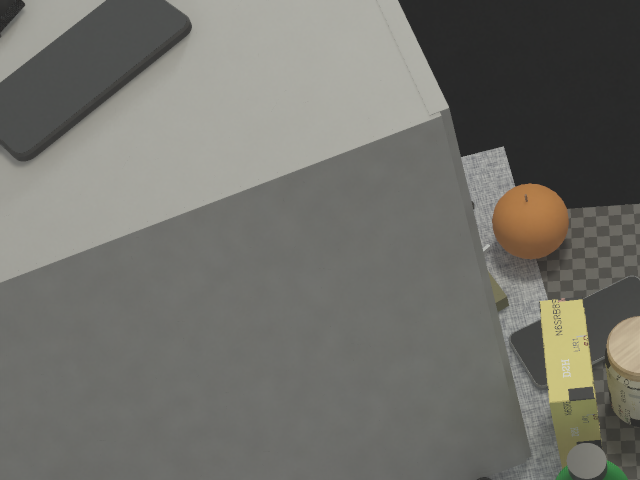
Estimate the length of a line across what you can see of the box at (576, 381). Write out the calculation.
Physical span ≈ 3.7 cm
Opposite edges: (548, 385), (593, 379)
Span in pixels = √((593 - 548)² + (385 - 379)²) = 45 px
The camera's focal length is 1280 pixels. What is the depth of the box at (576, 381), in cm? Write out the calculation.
Distance = focal length · physical span / span in pixels = 1280 · 3.7 / 45 = 105.2 cm
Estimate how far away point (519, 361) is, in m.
1.266
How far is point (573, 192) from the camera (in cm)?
181.0
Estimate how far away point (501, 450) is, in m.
1.174
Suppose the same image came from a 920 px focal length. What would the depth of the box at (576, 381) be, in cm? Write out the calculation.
Distance = focal length · physical span / span in pixels = 920 · 3.7 / 45 = 75.6 cm
